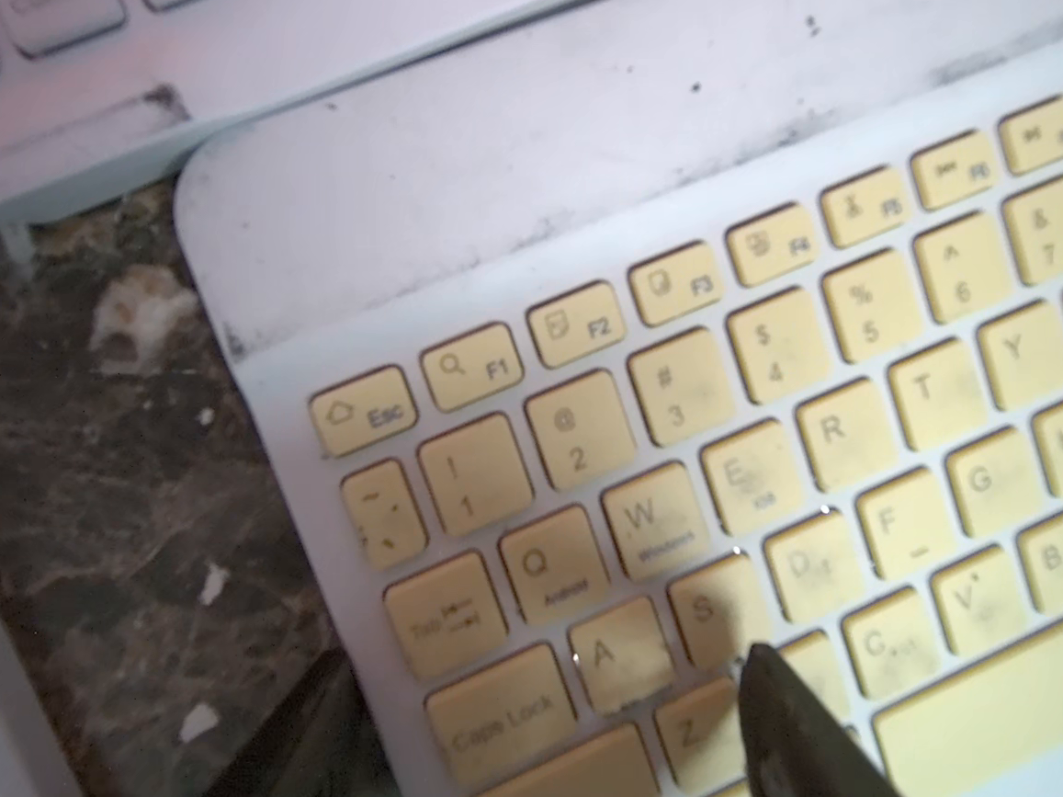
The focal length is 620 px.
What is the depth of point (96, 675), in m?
0.092
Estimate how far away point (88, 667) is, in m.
0.092
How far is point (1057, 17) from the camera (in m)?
0.097
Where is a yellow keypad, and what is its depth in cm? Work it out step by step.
Location: (575, 415)
Endpoints: (564, 384), (600, 475)
Size in the image = √((600 - 564)² + (475 - 384)²) = 98 px
Actual size ≈ 1.3 cm
Depth = focal length × actual size / size in the image = 620 × 1.3 / 98 = 8.2 cm
